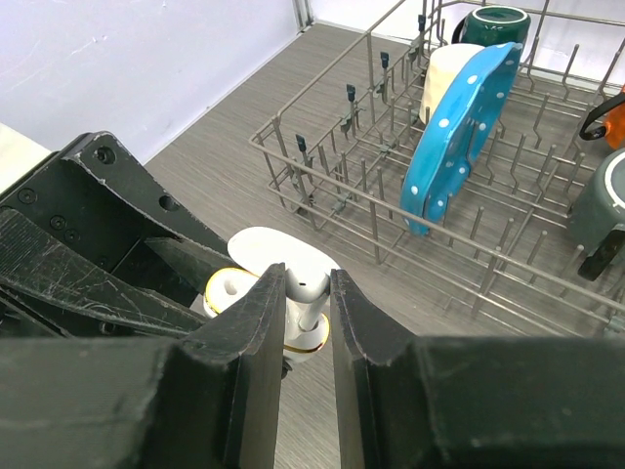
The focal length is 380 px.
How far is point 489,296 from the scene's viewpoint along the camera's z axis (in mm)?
416

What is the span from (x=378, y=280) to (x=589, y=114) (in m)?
0.310

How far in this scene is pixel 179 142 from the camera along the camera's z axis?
666 mm

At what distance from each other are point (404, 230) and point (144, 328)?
376 millimetres

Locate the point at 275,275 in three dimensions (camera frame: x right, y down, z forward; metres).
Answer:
(-0.013, 0.014, 0.134)

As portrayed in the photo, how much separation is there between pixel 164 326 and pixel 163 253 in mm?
48

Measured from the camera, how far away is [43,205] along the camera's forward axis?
15.4 centimetres

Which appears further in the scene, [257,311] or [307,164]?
[307,164]

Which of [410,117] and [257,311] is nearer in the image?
[257,311]

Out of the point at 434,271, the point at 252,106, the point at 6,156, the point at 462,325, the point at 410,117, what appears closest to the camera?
the point at 6,156

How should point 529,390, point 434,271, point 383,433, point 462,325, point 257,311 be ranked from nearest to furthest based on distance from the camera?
point 529,390 → point 383,433 → point 257,311 → point 462,325 → point 434,271

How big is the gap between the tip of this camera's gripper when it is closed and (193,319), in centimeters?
4.8

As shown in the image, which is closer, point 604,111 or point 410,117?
point 604,111

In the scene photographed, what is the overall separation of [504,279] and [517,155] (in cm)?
13.9

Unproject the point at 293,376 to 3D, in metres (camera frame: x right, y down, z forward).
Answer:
(-0.022, 0.152, 0.406)

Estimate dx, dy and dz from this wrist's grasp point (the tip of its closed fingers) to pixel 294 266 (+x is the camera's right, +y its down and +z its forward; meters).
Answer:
(-0.005, -0.005, 0.001)

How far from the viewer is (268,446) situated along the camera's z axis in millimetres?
88

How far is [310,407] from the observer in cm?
38.6

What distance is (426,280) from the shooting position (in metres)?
0.440

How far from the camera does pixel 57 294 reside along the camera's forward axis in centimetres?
13.4

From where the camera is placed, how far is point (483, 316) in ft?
1.333

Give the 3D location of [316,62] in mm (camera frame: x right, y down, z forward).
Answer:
(5, -329, 729)

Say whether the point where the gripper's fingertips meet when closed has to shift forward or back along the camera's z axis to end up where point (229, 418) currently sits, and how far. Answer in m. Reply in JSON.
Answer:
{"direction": "back", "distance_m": 0.093}

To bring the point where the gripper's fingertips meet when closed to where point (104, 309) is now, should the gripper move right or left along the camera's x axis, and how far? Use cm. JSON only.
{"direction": "left", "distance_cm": 7.4}

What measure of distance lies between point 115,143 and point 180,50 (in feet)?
2.010

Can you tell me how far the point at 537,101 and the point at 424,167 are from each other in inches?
15.36

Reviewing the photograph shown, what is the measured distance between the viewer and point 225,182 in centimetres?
58.9
